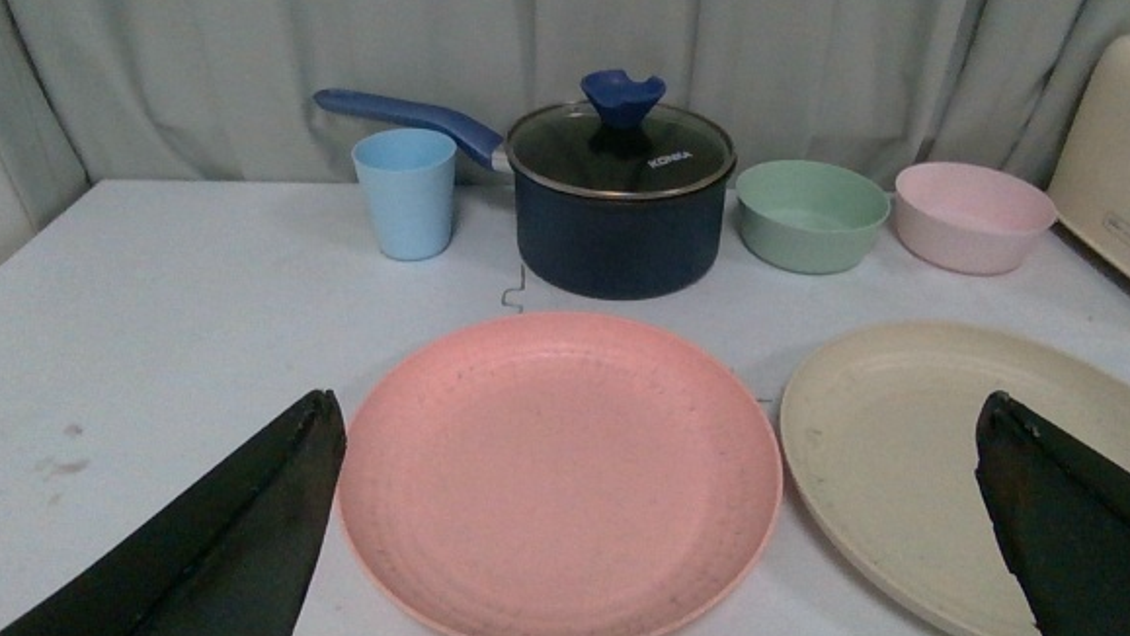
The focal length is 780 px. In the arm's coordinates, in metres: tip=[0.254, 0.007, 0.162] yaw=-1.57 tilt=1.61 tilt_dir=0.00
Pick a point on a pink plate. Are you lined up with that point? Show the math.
Pink plate: pixel (559, 478)
Spot straight below the gripper: below the image
Error right in the image ≈ -0.007 m
Error up in the image ≈ 0.231 m
Image right, in the arm's axes = (cos(yaw), sin(yaw)) = (cos(-1.57), sin(-1.57)) = (0.001, -1.000)
Image up, in the arm's axes = (-sin(yaw), cos(yaw)) = (1.000, 0.001)
Move = error right * image right + error up * image up = -0.007 * (0.001, -1.000) + 0.231 * (1.000, 0.001) = (0.231, 0.007) m
Target = tip + move = (0.254, 0.007) + (0.231, 0.007) = (0.485, 0.014) m
Distance to move = sqrt(0.231^2 + 0.007^2) = 0.231 m
Lined up (within 0.02 m)? 0.231 >= 0.02, so no
